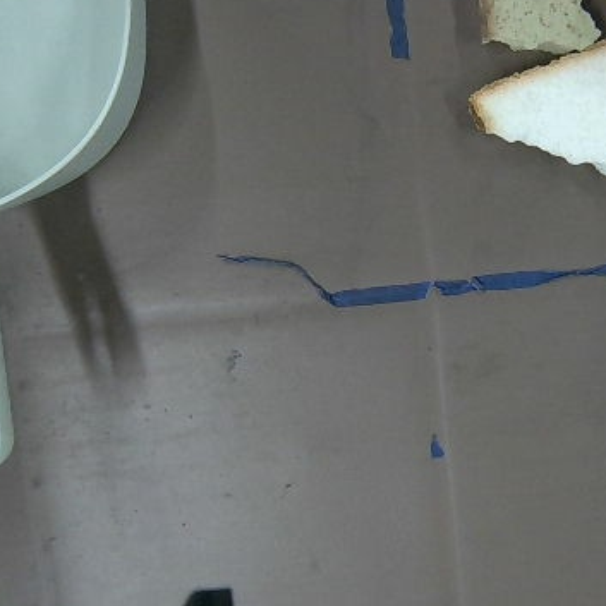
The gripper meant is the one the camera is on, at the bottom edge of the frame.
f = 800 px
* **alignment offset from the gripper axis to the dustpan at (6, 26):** 24.6 cm left, 19.0 cm up.
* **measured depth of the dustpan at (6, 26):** 45.3 cm.
